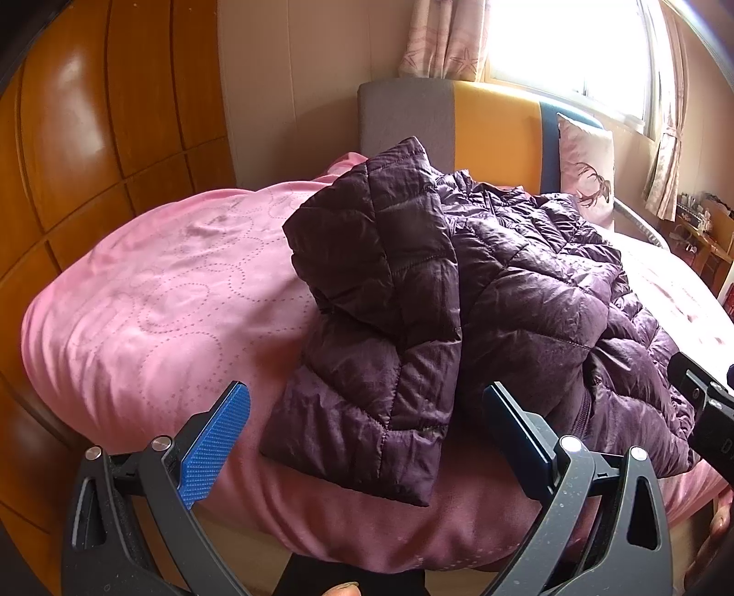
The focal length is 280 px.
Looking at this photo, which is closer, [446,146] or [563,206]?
[563,206]

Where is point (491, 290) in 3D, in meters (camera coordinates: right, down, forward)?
(0.089, -0.011, 0.189)

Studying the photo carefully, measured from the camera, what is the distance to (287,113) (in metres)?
1.219

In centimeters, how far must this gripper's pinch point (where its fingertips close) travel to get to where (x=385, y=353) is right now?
7.1

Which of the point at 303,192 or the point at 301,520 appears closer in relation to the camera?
the point at 301,520

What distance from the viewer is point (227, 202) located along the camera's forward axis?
60.6cm

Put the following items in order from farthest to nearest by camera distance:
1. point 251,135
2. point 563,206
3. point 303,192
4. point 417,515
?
1. point 251,135
2. point 303,192
3. point 563,206
4. point 417,515

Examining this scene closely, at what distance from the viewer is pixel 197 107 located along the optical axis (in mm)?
992

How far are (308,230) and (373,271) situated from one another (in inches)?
3.37

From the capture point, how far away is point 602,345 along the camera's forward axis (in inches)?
6.64

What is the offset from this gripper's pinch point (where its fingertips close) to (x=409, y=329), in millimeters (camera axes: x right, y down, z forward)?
(31, -18, 71)

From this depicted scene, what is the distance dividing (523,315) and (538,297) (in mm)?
18

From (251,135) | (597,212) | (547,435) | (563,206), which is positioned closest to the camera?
(547,435)

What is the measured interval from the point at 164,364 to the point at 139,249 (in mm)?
427

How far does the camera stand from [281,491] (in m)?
0.166

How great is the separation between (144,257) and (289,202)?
337 mm

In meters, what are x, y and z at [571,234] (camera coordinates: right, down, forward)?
(0.312, -0.111, 0.338)

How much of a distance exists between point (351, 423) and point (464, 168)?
112.3 centimetres

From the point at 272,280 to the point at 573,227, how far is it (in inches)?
18.02

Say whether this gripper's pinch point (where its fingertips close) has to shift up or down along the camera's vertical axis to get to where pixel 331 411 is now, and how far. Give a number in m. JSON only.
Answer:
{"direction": "down", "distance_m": 0.035}

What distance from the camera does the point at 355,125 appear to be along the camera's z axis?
3.960 feet

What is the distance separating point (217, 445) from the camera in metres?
0.079

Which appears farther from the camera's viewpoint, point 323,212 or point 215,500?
point 323,212

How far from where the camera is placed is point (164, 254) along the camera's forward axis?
1.448 feet

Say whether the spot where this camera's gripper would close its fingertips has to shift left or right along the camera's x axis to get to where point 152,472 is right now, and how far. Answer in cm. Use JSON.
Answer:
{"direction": "left", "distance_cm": 5.9}

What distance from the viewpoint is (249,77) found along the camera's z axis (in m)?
1.091

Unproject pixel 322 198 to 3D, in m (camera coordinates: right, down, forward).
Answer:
(-0.042, -0.102, 0.250)
